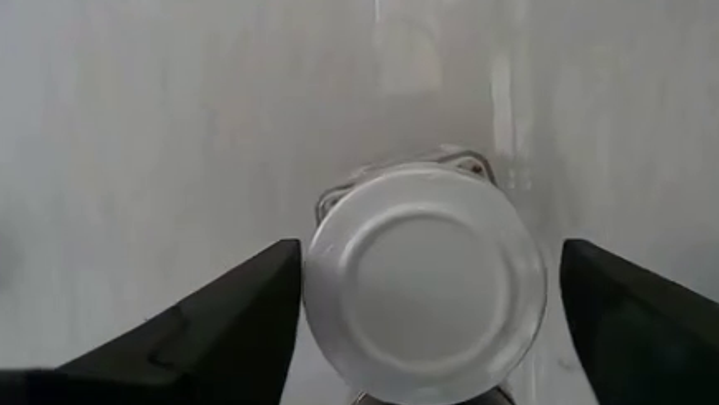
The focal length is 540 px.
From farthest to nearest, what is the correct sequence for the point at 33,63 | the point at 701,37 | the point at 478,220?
the point at 33,63 > the point at 701,37 > the point at 478,220

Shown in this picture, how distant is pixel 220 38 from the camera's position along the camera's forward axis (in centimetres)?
20.2

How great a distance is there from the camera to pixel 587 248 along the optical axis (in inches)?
3.86

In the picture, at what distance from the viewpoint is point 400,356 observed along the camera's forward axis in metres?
0.100

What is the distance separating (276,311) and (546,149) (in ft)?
0.468

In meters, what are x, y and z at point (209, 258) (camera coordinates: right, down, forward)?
(-0.059, 0.022, 0.215)

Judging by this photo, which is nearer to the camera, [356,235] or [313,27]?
[356,235]

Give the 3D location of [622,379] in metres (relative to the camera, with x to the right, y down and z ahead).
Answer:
(0.042, 0.028, 0.084)

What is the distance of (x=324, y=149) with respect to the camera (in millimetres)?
205

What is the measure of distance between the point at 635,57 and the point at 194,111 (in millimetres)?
167

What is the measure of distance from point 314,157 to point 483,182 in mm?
112

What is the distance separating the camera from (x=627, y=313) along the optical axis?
8.1 cm

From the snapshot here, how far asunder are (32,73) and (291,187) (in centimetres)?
11.0

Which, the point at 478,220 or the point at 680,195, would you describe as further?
the point at 680,195

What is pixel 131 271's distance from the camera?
8.60 inches

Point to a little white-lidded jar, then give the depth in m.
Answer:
[425, 281], 0.099 m

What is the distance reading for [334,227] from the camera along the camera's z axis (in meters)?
0.103

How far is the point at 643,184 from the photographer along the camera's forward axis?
0.646ft
